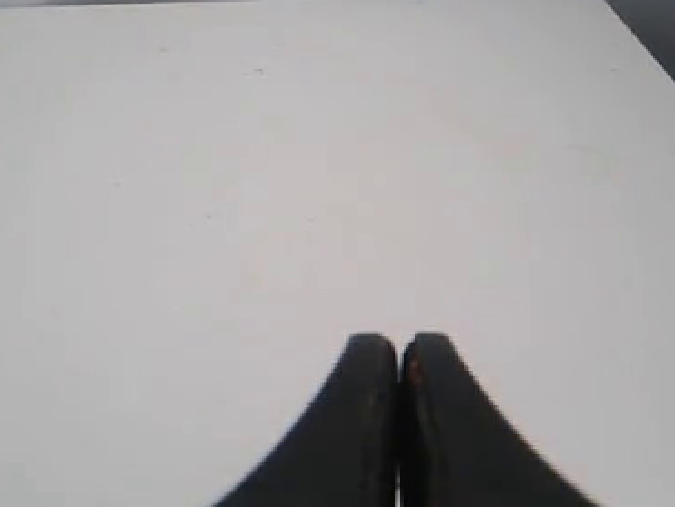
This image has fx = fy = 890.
In camera coordinates, point (257, 426) has a depth of thirty-five centimetres.
The estimated depth of point (541, 447) from the camera is thirty-four centimetres.
Weighing point (244, 378) against point (381, 447) for camera distance, the nearer is point (381, 447).
Point (601, 328) appears at a camera distance of thirty-nine centimetres.
The depth of point (432, 271) is forty-two centimetres.
The depth at point (322, 235) is forty-five centimetres.
The Euclidean distance from point (601, 328) to point (541, 447) measures eight centimetres.
